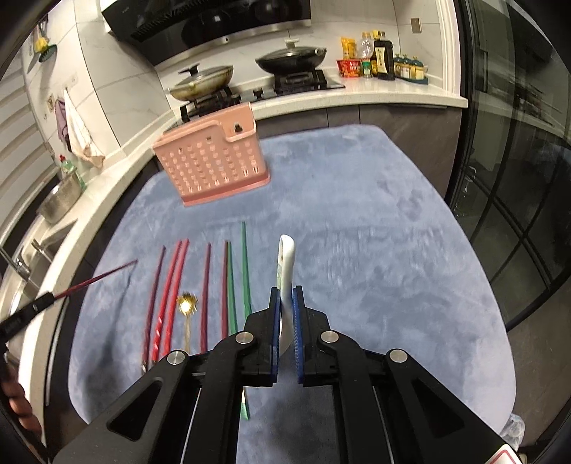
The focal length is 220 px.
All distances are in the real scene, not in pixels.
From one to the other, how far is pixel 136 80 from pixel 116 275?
1.037 m

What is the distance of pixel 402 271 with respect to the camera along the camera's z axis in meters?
0.233

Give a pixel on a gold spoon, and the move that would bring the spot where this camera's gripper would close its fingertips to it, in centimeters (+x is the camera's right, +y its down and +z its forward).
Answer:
(186,308), offset (-12.8, 4.9, 12.0)

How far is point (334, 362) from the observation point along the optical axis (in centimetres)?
6.8

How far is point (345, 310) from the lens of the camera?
0.722 feet

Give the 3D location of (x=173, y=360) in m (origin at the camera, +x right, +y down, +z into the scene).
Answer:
(-0.040, 0.042, 0.062)

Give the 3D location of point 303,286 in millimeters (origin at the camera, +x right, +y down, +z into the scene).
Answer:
(19, 53, 250)

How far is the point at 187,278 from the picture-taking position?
0.957 ft

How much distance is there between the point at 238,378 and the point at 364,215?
0.938 feet

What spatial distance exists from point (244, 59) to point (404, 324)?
1.335 metres

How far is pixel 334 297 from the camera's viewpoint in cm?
23.4

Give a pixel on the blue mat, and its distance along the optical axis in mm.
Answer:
[374, 250], 262 mm

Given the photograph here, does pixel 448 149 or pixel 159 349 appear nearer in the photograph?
pixel 159 349

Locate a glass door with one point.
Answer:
(517, 179)

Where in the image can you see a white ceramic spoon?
[286,266]

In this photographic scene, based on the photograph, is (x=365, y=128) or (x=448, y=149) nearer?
(x=365, y=128)

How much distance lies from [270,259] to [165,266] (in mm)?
178

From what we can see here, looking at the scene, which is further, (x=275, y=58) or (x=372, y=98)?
(x=275, y=58)

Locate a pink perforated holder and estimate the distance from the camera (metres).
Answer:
(214,164), 0.355 metres

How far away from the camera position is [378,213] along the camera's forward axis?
11.75 inches

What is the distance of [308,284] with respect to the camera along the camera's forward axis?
251 mm

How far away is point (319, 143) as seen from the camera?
47.5 centimetres
